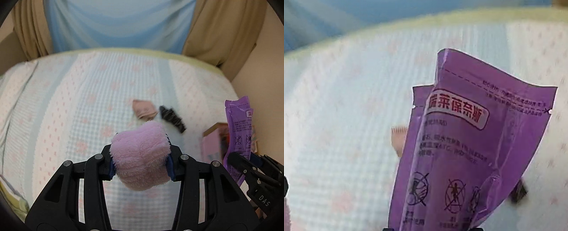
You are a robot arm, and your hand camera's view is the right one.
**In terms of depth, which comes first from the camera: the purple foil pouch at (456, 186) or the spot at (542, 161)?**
purple foil pouch at (456, 186)

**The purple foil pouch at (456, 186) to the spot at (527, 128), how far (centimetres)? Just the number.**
4.8

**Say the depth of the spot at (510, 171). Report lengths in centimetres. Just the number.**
12.2

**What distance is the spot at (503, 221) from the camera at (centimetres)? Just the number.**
34.1

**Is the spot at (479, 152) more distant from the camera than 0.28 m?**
No

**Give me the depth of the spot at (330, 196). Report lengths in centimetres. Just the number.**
44.2

